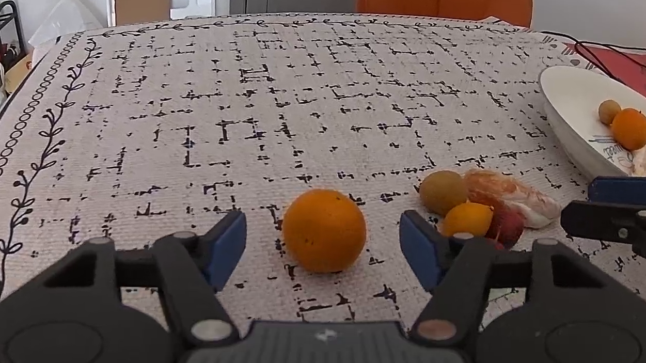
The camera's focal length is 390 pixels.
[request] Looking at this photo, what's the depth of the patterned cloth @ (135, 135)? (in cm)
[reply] roughly 23.6 cm
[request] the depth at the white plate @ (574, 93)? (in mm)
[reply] roughly 326 mm
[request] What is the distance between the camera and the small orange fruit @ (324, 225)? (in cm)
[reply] roughly 14.9 cm
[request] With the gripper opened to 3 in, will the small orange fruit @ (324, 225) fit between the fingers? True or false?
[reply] true
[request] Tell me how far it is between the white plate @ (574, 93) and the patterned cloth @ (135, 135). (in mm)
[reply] roughly 390 mm
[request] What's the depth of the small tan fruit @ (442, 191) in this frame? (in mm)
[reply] roughly 204 mm
